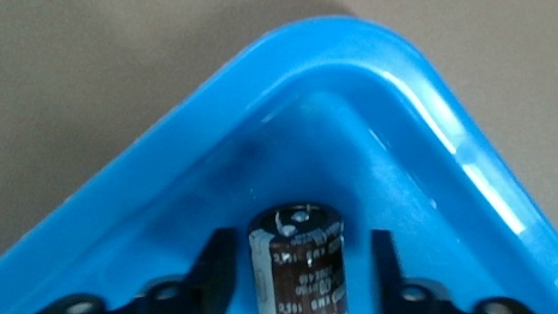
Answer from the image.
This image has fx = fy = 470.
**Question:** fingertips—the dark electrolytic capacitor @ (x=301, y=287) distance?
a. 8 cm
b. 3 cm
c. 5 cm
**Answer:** b

